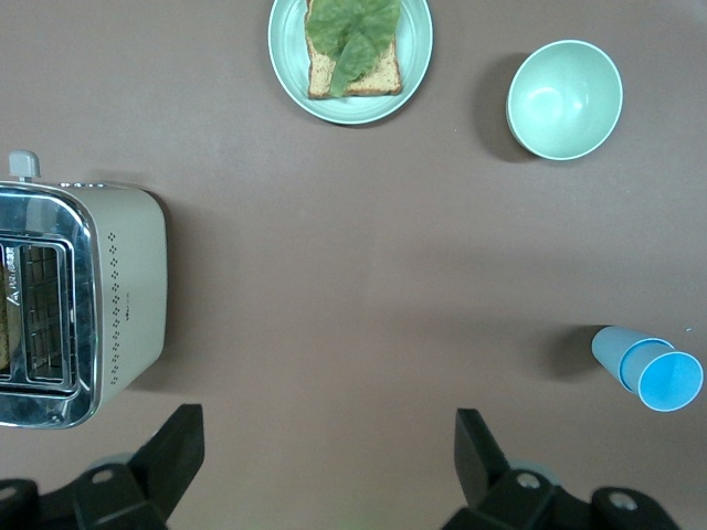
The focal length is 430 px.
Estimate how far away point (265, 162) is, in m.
0.565
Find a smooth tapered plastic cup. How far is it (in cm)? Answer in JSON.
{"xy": [661, 374], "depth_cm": 52.1}
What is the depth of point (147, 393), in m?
0.623
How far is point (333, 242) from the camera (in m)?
0.584
